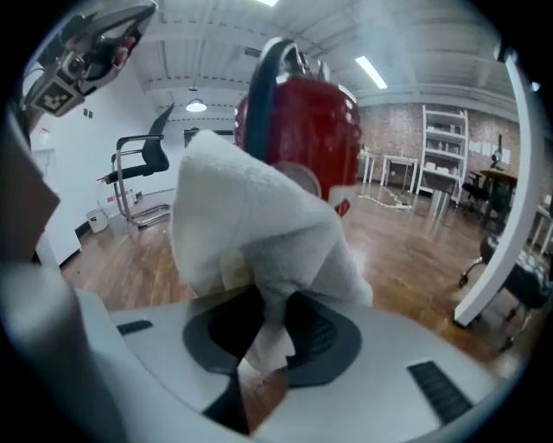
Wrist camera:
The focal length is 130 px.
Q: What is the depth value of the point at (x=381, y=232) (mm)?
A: Roughly 656 millimeters.
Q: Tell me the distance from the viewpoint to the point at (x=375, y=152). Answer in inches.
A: Around 118.3 inches.
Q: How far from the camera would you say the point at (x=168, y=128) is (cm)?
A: The point at (x=168, y=128) sits about 422.0 centimeters away.
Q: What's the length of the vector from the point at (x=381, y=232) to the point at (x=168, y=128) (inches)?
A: Just about 305.5 inches.
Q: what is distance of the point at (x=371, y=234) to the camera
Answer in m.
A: Roughly 0.651 meters.
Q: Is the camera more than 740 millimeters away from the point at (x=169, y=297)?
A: No.
